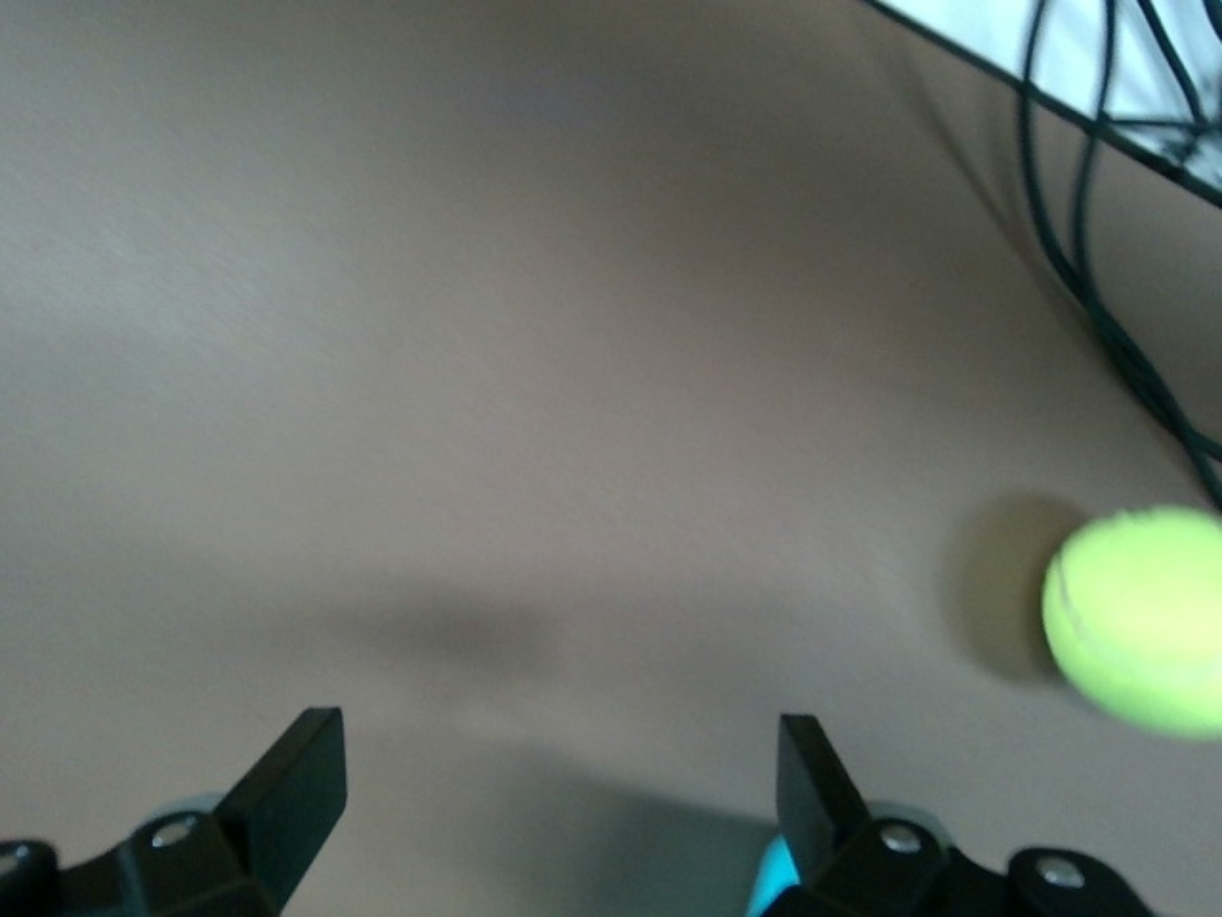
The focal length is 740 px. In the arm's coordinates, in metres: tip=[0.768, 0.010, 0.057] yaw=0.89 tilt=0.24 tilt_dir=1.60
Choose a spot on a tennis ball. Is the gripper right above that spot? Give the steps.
Tennis ball: pixel (1135, 577)
Where the gripper would land: (541, 668)
Offset right in the image ≈ 0.183 m
Offset up in the image ≈ 0.023 m
Image right, in the arm's axes = (cos(yaw), sin(yaw)) = (cos(0.89), sin(0.89)) = (0.629, 0.777)
Image up, in the arm's axes = (-sin(yaw), cos(yaw)) = (-0.777, 0.629)
Move = offset right × image right + offset up × image up = 0.183 × (0.629, 0.777) + 0.023 × (-0.777, 0.629) = (0.097, 0.157) m
Target = tip + move = (0.768, 0.010) + (0.097, 0.157) = (0.865, 0.167) m
Length of the move = √(0.097² + 0.157²) = 0.185 m
Lined up (within 0.02 m)? 0.185 ≥ 0.02, so no
